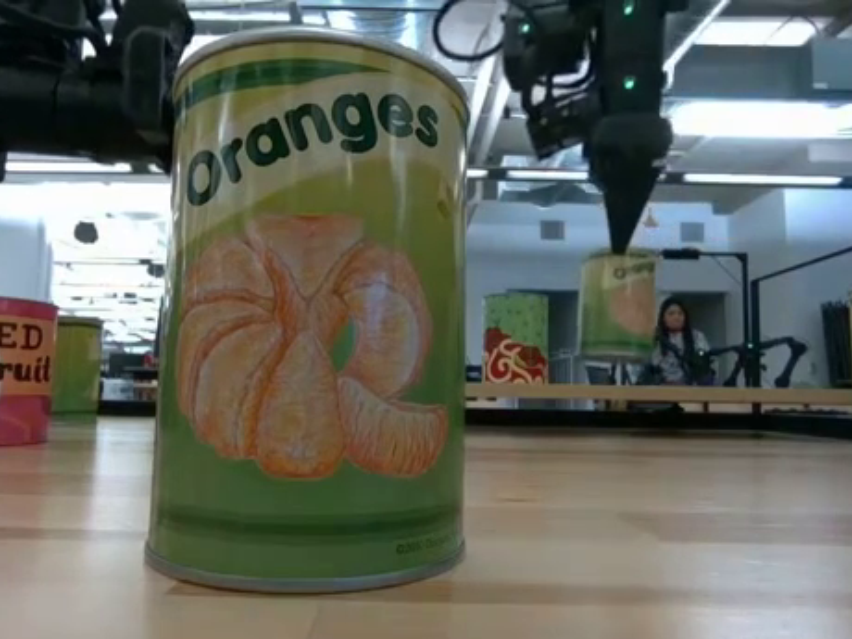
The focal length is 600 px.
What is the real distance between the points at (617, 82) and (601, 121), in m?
0.08
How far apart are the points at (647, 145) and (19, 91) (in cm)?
41.9
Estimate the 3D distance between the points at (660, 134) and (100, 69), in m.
0.38
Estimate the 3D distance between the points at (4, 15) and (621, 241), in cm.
48.3
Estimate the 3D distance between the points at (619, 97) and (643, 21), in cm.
6.0
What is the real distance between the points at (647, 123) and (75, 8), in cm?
40.2
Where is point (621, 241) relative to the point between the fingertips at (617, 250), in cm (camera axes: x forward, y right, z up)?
-0.8, 0.0, 0.7
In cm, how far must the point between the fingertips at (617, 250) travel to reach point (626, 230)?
2.1
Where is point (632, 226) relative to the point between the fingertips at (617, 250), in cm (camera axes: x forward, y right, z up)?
-1.6, 0.7, 1.9
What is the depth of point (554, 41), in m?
0.51
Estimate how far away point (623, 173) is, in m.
0.50
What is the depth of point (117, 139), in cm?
39.0
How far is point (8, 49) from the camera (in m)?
0.39
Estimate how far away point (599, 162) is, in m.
0.54
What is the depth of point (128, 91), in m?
0.32
